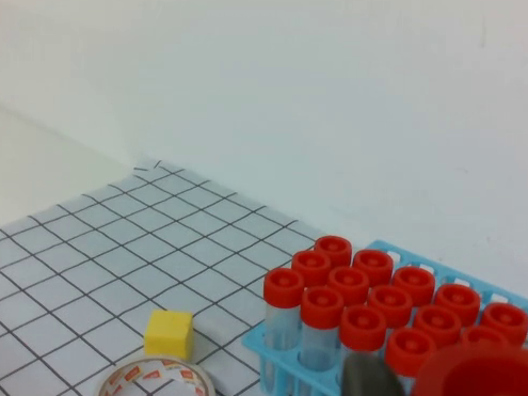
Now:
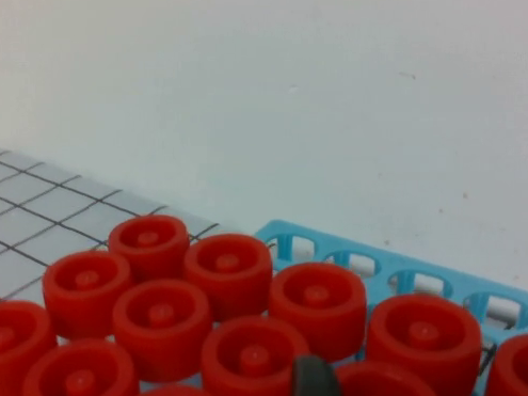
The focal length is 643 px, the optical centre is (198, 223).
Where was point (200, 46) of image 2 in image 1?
[341, 134]
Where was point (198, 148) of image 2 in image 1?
[329, 189]
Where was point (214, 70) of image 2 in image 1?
[348, 149]
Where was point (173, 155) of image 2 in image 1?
[311, 190]
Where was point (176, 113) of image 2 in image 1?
[318, 167]
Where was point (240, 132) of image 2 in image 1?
[358, 184]
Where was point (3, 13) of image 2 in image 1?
[210, 91]
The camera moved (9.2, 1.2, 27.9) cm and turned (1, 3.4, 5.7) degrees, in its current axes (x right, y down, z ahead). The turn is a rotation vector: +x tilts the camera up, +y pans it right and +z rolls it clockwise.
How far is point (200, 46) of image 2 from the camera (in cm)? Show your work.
Same point in image 1: (341, 134)
Lens distortion: small
Corrected for the turn = (341, 134) rotated by (-1, -3.4, -5.7) degrees = (292, 135)
Shift in x = 292 - 200 = 92 px
Pixels from centre = 292 - 198 = 94 px
Depth = (focal length × move right - pixels from centre × move ahead) / shift = (643 × 9.2 - 94 × 27.9) / 92 = (5915.6 - 2622.6) / 92 = 3293 / 92 = 35.8 cm
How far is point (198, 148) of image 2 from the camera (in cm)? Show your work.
Same point in image 1: (329, 189)
Lens distortion: small
Corrected for the turn = (329, 189) rotated by (-1, -3.4, -5.7) degrees = (286, 190)
Shift in x = 286 - 198 = 88 px
Pixels from centre = 286 - 198 = 88 px
Depth = (focal length × move right - pixels from centre × move ahead) / shift = (643 × 9.2 - 88 × 27.9) / 88 = (5915.6 - 2455.2) / 88 = 3460.4 / 88 = 39.3 cm
